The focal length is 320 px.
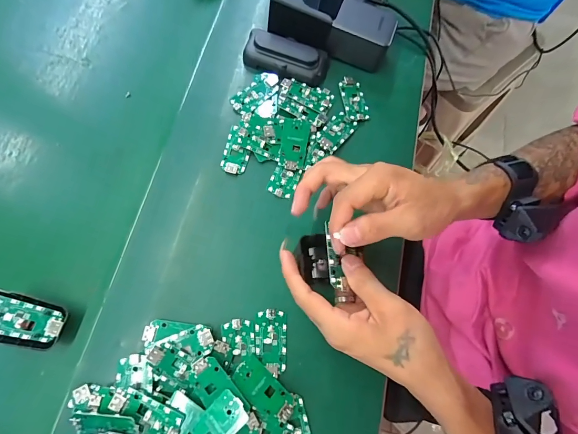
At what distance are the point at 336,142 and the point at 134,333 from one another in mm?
305

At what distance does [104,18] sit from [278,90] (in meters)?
0.275

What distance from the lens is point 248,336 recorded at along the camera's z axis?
0.321 m

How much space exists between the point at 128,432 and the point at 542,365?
385mm

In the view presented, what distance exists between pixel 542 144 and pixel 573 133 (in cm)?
3.7

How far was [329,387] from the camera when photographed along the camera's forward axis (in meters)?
0.318

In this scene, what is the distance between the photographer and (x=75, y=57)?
1.384 feet

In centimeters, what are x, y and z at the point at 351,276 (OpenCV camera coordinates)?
(5.3, 5.0, 26.6)

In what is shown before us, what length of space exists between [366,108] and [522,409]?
344mm

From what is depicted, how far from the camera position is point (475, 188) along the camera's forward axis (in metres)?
0.289

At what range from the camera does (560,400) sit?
276mm

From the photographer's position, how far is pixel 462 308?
0.393 meters

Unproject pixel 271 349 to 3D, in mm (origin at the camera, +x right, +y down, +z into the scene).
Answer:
(-18, 133, 318)

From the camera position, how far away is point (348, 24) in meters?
0.386

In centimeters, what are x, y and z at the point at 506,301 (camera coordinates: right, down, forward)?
(25.3, 9.8, 37.0)

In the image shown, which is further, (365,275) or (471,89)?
(471,89)

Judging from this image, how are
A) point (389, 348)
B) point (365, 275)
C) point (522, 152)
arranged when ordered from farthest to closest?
point (522, 152), point (365, 275), point (389, 348)

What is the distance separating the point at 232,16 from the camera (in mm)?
451

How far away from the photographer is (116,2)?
1.489 feet

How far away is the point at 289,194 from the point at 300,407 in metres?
0.219

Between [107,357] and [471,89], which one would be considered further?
[471,89]

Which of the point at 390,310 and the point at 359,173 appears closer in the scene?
the point at 390,310

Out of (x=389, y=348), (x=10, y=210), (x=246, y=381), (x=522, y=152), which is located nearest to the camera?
(x=389, y=348)
